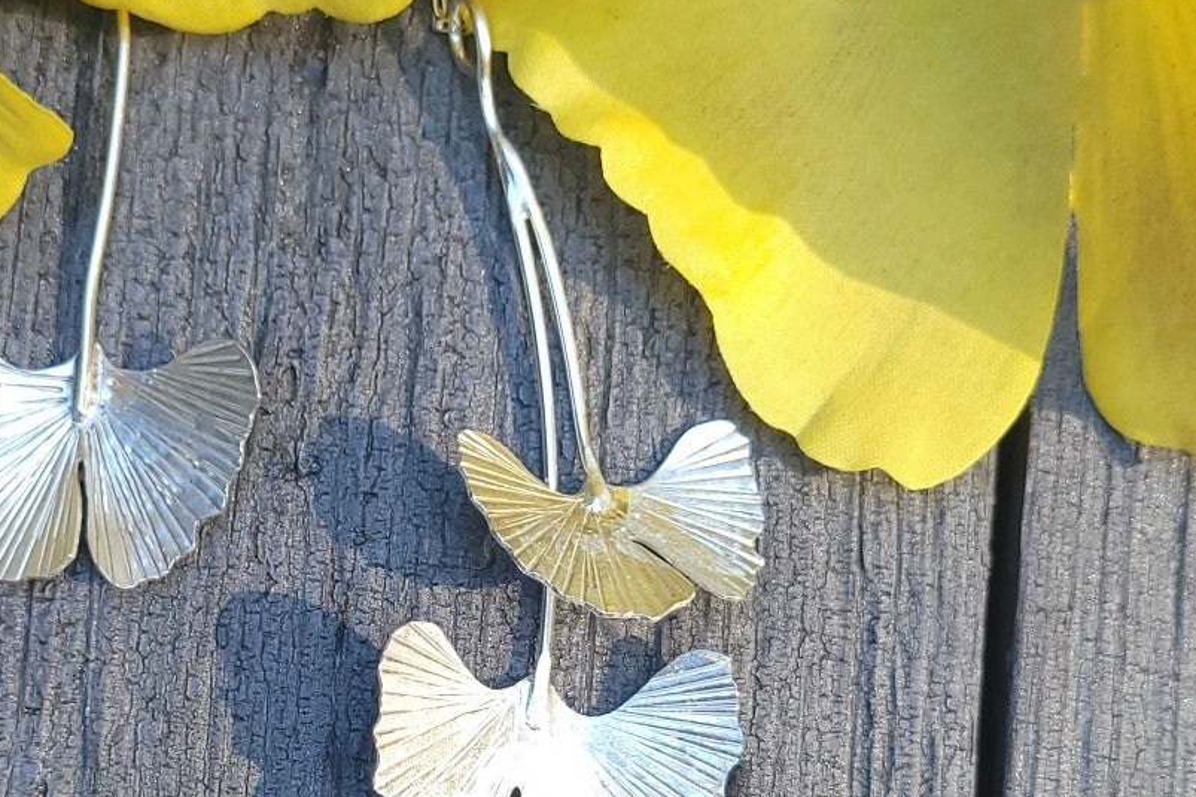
Prompt: Give an estimate of the overall length of the curved silver wire stem at (533, 294).
Response: ~1.5 inches.

Prompt: Can you tell how far the yellow fabric petal at (870, 52) is from the camera?
Response: ~5.2 inches.

Prompt: distance camera the sterling silver ginkgo leaf pendant at (605, 556)
Response: ~5.0 inches.

